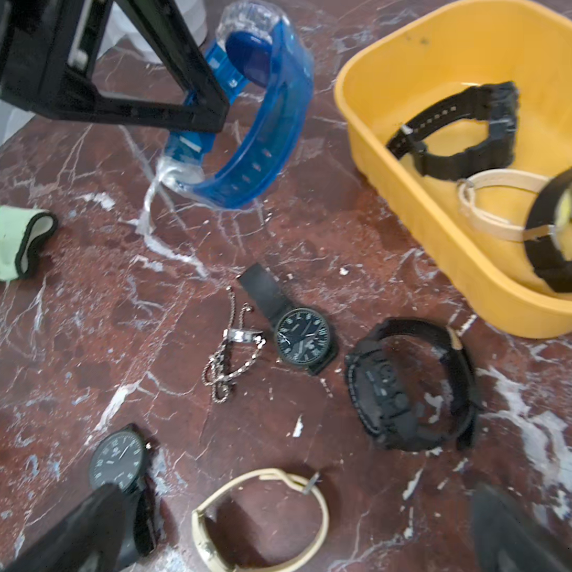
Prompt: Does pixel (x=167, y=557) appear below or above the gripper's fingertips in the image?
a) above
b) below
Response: b

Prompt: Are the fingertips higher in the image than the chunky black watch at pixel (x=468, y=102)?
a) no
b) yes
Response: a

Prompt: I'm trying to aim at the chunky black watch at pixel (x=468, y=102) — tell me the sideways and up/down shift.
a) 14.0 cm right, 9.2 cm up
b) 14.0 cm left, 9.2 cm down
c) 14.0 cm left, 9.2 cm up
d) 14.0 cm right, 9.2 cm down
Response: a

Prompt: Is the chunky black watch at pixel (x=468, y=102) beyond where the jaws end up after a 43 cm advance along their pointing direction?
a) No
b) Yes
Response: a

